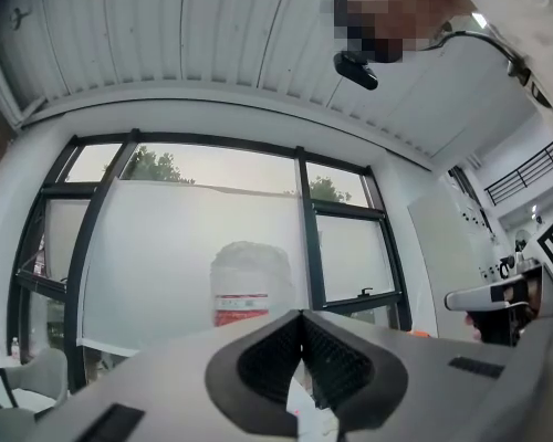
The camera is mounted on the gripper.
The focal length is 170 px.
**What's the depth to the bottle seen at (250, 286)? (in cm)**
44.9 centimeters

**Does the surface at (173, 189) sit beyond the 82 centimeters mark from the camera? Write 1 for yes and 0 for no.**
1

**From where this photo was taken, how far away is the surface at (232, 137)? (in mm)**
1541 millimeters

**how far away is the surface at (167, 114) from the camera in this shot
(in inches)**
49.9 inches

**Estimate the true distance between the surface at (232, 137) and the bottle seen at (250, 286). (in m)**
1.523 meters

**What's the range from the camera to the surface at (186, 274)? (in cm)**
99.5 centimeters

